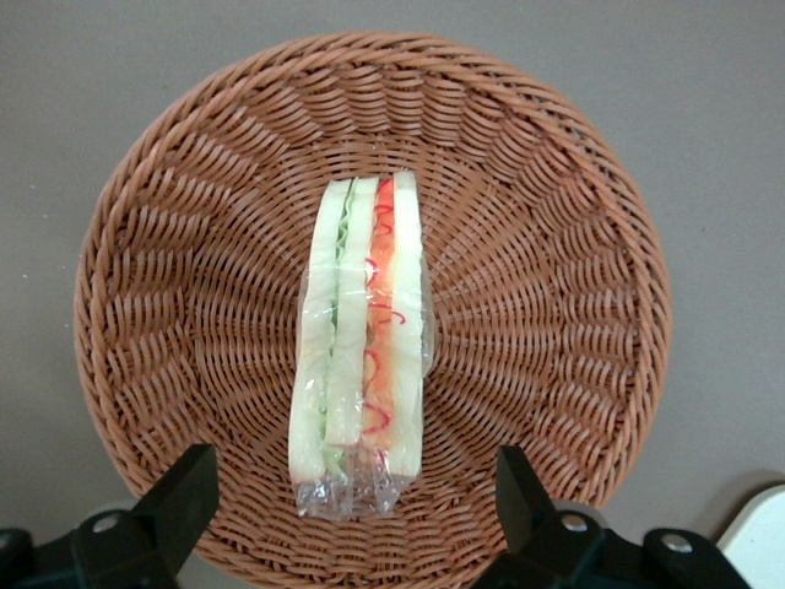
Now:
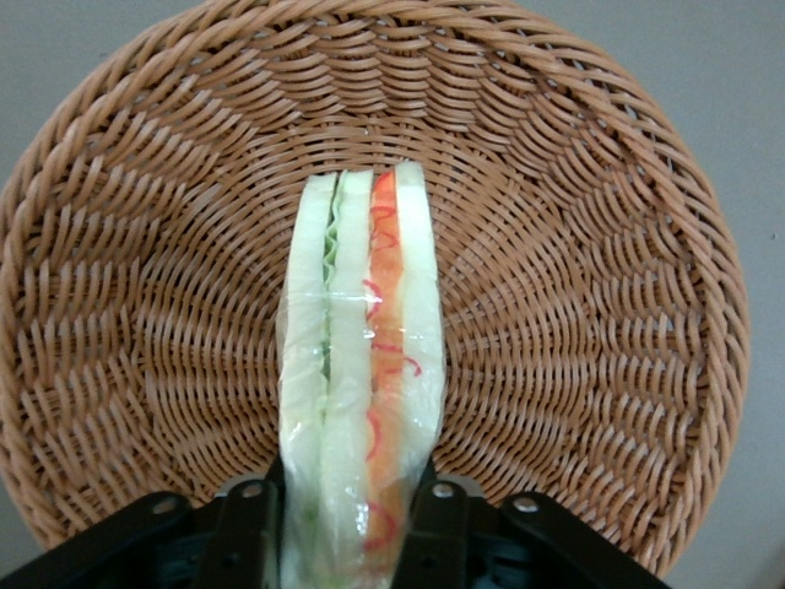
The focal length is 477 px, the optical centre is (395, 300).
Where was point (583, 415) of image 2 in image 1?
[551, 375]
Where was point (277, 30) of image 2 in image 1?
[309, 73]
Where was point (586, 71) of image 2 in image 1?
[541, 103]
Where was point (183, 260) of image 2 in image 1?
[228, 249]
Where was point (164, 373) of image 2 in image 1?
[211, 341]
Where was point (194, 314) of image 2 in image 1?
[236, 293]
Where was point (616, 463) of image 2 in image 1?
[575, 411]
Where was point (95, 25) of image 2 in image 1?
[159, 64]
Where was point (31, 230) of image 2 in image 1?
[120, 224]
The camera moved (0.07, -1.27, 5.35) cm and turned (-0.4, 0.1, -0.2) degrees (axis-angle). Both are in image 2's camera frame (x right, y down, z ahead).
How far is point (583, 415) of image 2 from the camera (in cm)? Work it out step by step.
Same point in image 1: (551, 375)
Lens distortion: small
With the camera's turn undone = (551, 375) rotated by (0.4, -0.1, 0.2) degrees = (550, 372)
Disparity in y = 372 - 415 = -43 px
Pixels from centre = 372 - 300 = 72 px
Depth = (focal length · move down - pixels from centre · move ahead) / disparity = (477 · (-1.27) - 72 · 5.35) / (-43) = (-605.79 - 385.2) / (-43) = -990.99 / (-43) = 23.0 cm
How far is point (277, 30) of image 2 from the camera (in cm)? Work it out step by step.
Same point in image 1: (309, 73)
Lens distortion: small
With the camera's turn undone = (309, 73) rotated by (0.4, -0.1, 0.2) degrees = (309, 69)
Disparity in y = 69 - 30 = 39 px
Pixels from centre = 69 - 300 = -231 px
Depth = (focal length · move down - pixels from centre · move ahead) / disparity = (477 · (-1.27) - (-231) · 5.35) / 39 = (-605.79 - (-1235.85)) / 39 = 630.06 / 39 = 16.2 cm
